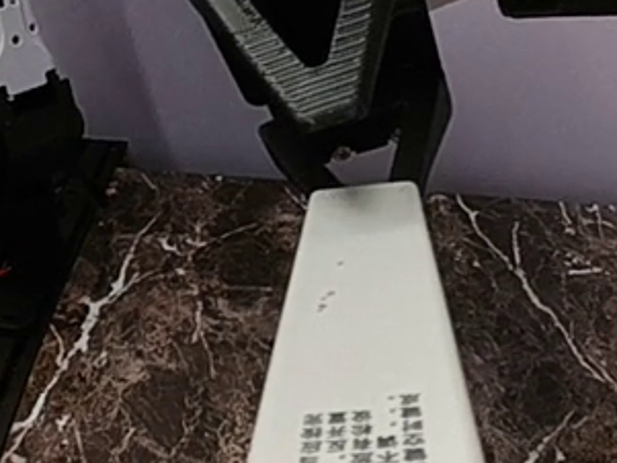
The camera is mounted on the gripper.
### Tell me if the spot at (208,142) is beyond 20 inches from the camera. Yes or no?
Yes.

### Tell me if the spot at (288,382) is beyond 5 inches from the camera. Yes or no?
No.

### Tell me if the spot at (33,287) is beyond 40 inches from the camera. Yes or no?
No.

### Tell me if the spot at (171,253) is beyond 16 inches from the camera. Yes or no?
Yes.

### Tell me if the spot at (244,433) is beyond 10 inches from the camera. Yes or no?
Yes.

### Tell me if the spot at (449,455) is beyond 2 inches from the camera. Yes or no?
Yes.

